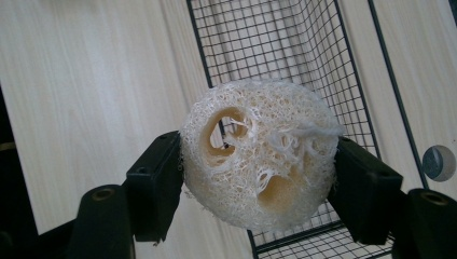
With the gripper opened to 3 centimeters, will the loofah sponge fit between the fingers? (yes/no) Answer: No.
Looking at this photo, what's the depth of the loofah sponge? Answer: 8.3 centimeters.
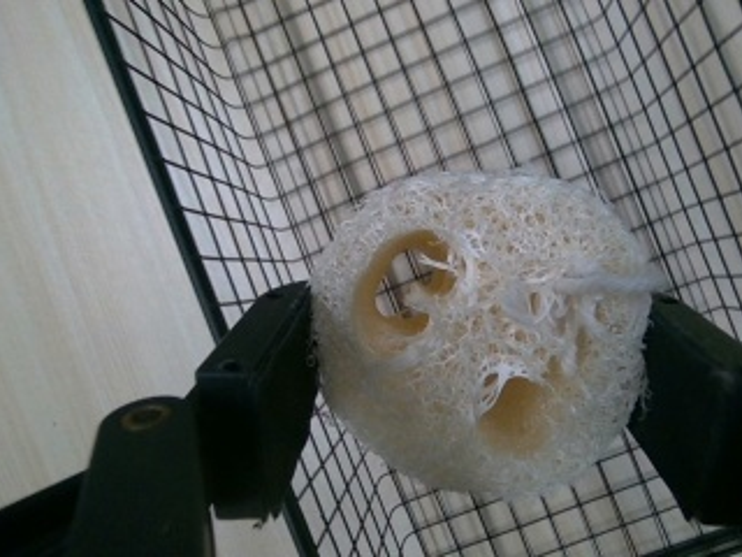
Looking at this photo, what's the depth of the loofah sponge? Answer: 8.4 centimeters.
